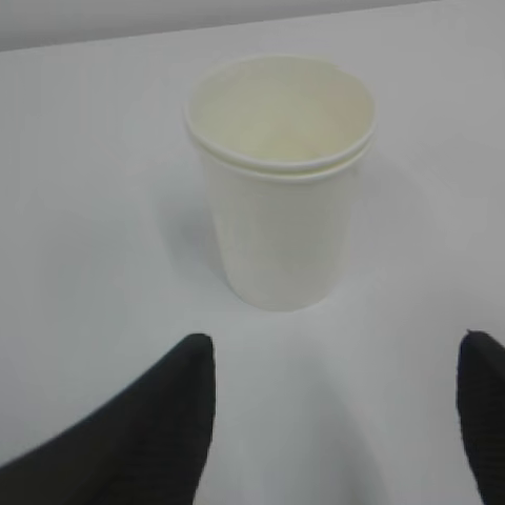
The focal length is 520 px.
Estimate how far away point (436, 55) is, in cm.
40.6
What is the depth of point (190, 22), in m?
0.429
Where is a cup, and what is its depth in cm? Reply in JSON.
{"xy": [281, 125], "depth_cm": 20.5}
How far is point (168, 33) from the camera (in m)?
0.399
